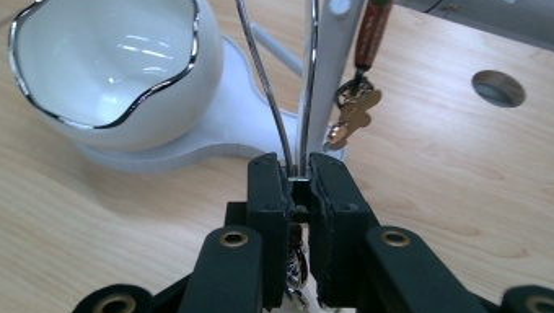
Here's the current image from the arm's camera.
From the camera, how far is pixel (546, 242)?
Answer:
258 mm
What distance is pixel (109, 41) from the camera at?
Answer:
270 mm
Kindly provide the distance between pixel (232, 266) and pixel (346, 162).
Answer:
230 mm
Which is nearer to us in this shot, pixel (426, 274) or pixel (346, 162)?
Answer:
pixel (426, 274)
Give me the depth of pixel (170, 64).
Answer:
270 mm
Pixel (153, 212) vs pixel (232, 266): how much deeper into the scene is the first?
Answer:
185 mm
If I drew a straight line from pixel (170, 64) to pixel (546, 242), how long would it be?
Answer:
306 mm
